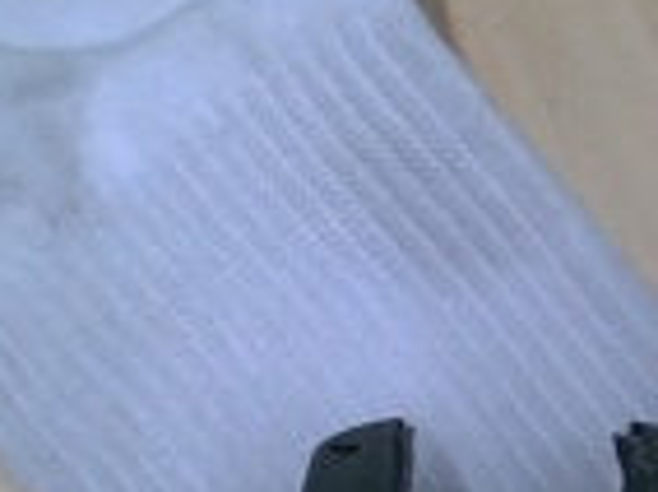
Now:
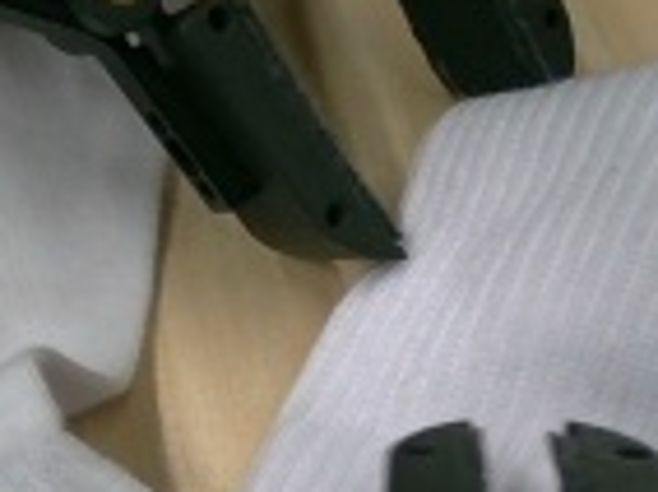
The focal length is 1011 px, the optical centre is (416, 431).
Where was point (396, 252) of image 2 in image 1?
moved
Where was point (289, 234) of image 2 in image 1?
moved
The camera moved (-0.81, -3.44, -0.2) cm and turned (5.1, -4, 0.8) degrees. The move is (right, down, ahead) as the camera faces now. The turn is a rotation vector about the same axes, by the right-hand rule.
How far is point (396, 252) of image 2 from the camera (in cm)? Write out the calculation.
In image 1: it moved, so can't triangulate
Depth by eye ≈ 12.8 cm
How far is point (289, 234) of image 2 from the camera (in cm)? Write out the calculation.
In image 1: it moved, so can't triangulate
Depth by eye ≈ 13.6 cm
